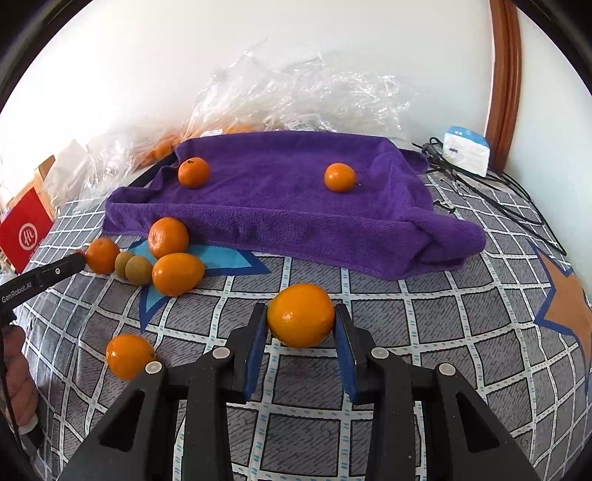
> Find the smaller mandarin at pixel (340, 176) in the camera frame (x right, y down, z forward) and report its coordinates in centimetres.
(4.0, -7.6, 21.8)
